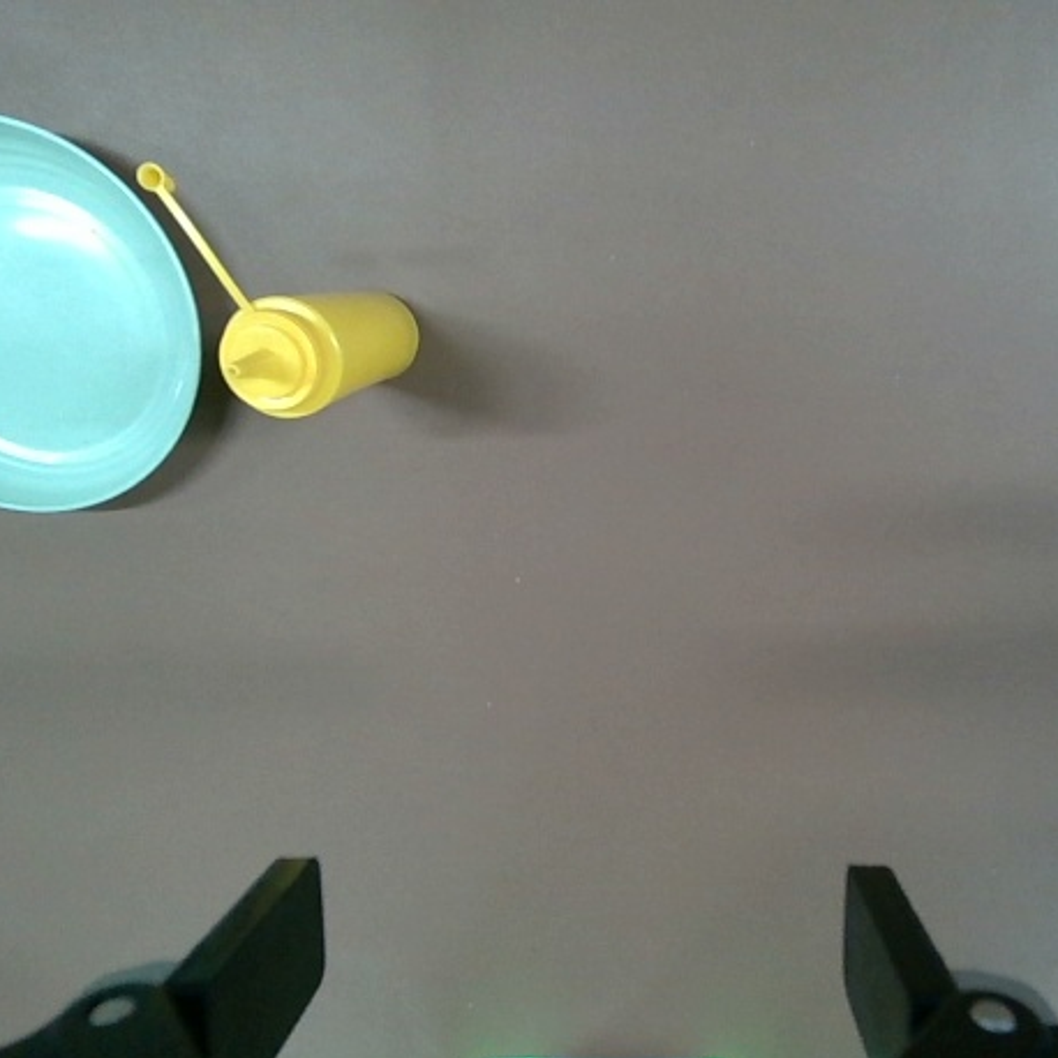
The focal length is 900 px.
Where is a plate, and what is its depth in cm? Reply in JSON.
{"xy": [35, 313], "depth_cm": 47.4}
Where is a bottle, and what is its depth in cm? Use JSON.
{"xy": [322, 352], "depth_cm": 35.1}
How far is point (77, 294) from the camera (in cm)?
47.1
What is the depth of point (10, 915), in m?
0.594
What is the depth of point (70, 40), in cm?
44.1
